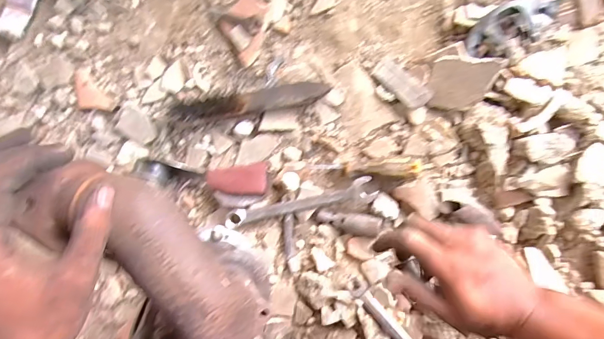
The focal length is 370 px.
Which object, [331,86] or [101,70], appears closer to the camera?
[331,86]

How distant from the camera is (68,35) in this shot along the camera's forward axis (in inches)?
22.80

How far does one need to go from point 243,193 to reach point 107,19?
35.0cm

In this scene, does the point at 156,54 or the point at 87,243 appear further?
the point at 156,54

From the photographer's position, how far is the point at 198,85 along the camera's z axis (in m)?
0.555

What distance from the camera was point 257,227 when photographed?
1.765ft

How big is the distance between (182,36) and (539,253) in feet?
1.908

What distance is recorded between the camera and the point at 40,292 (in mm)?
215

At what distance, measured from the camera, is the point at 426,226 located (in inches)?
13.03

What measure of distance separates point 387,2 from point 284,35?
15.2 centimetres

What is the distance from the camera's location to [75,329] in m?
0.239

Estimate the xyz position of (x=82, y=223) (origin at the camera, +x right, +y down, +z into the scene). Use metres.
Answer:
(-0.134, 0.033, 0.228)

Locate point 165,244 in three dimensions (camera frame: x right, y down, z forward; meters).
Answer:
(-0.101, 0.055, 0.276)

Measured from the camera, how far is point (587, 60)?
48.7 centimetres

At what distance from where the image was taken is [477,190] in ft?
1.647

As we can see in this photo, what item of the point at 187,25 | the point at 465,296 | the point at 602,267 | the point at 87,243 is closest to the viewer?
the point at 87,243

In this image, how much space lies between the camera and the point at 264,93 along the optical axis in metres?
0.527

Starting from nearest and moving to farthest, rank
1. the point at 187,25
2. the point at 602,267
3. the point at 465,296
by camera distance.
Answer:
the point at 465,296 → the point at 602,267 → the point at 187,25

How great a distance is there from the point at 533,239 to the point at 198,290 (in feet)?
1.436

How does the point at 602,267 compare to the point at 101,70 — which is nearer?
the point at 602,267

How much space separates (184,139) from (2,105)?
314 mm

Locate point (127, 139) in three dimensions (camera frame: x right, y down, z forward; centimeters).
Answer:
(-26.6, -4.5, 56.7)

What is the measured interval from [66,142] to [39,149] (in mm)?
401
